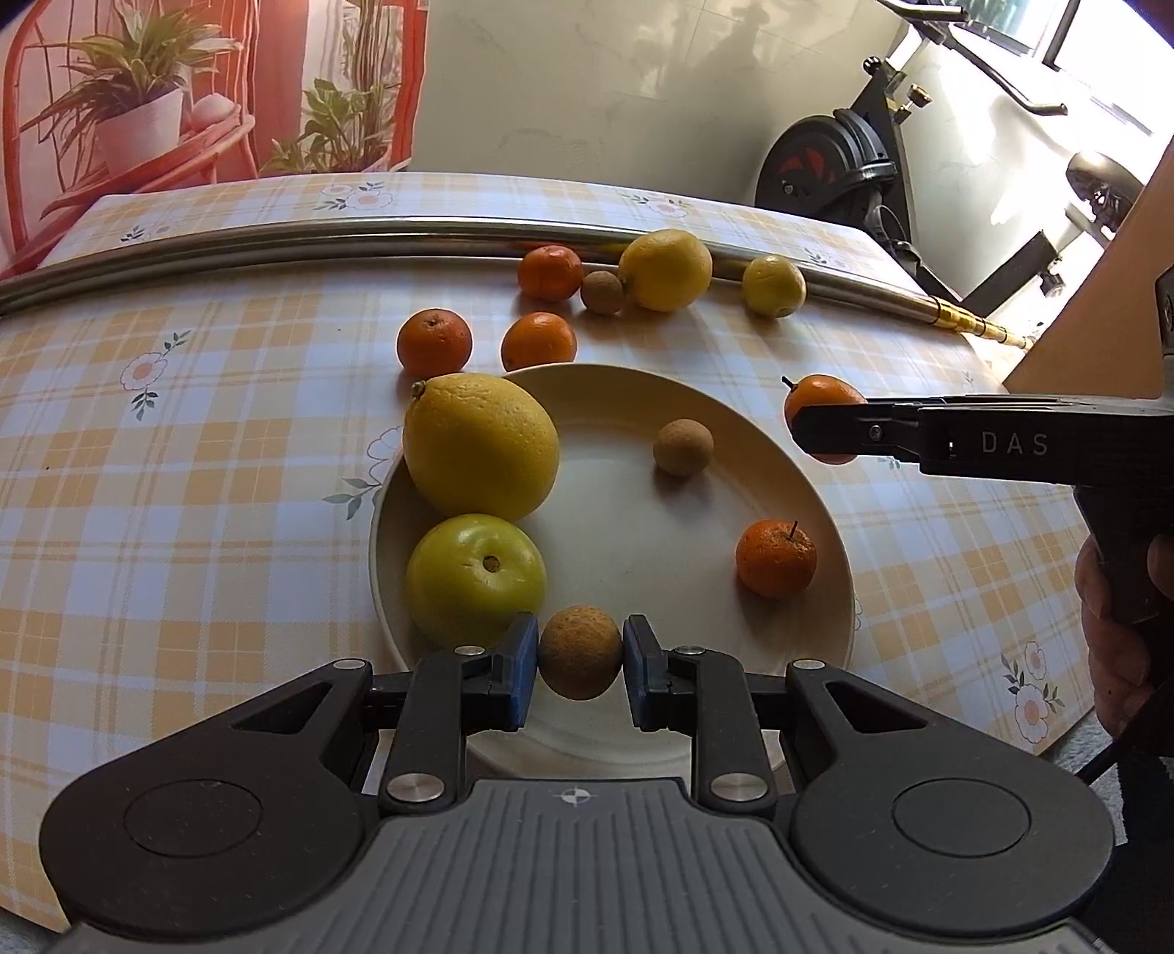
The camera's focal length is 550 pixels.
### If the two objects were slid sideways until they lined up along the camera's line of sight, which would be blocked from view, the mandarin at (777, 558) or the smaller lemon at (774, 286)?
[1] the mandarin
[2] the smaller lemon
2

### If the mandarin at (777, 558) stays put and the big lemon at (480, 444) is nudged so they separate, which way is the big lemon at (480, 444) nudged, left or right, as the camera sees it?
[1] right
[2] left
2

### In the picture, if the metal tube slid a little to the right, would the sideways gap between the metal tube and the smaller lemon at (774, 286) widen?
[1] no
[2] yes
1

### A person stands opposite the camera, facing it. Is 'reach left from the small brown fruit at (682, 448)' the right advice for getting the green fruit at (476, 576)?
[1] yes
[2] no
2

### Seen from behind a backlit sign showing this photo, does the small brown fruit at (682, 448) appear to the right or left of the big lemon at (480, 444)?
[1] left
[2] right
1

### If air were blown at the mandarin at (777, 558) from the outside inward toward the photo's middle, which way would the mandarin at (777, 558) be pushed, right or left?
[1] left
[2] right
1

